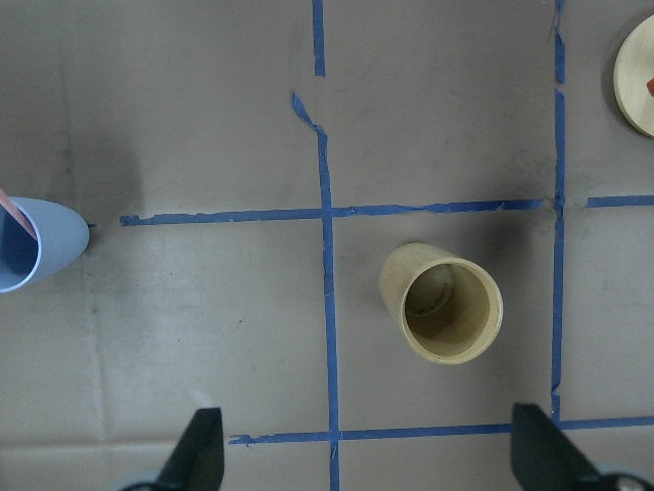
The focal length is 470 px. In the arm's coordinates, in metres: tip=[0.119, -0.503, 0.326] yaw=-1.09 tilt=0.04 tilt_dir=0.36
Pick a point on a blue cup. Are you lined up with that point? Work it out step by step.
Blue cup: at (57, 224)
Spot straight below the gripper: (340, 284)
Offset right in the picture ≈ -0.250 m
Offset up in the picture ≈ 0.068 m
Picture right, in the arm's axes = (cos(yaw), sin(yaw)) = (cos(-1.09), sin(-1.09)) = (0.462, -0.887)
Picture up, in the arm's axes = (-sin(yaw), cos(yaw)) = (0.887, 0.462)
Move = offset right × picture right + offset up × picture up = -0.250 × (0.462, -0.887) + 0.068 × (0.887, 0.462) = (-0.055, 0.253) m
Goal = tip + move = (0.119, -0.503) + (-0.055, 0.253) = (0.064, -0.250) m
Length of the move = √((-0.055)² + 0.253²) = 0.259 m
Lined up (within 0.02 m)? 0.259 ≥ 0.02, so no
